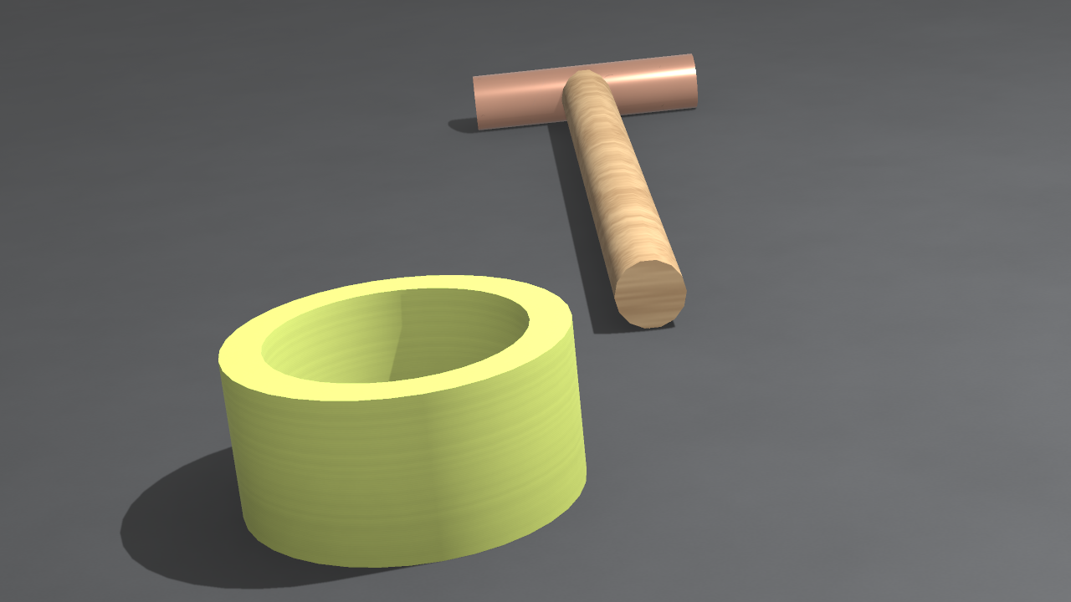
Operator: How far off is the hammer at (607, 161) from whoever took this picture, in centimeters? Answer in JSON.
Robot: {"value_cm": 77.6}
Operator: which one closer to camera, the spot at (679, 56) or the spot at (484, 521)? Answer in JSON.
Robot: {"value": "spot at (484, 521)"}
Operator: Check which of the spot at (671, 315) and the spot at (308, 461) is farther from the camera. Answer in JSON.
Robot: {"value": "spot at (671, 315)"}
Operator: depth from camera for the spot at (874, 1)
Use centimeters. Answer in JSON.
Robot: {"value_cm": 117.2}
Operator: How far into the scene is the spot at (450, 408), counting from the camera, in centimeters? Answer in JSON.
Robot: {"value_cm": 49.4}
